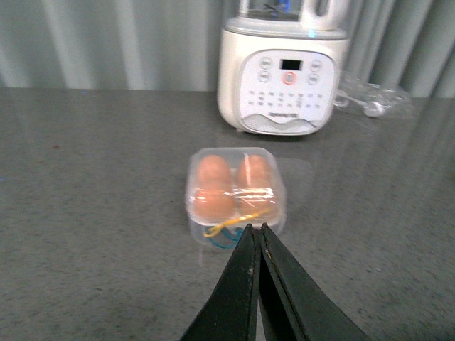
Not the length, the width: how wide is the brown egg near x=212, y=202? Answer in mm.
40
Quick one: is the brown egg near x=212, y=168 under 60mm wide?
yep
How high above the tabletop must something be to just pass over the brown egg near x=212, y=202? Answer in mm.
59
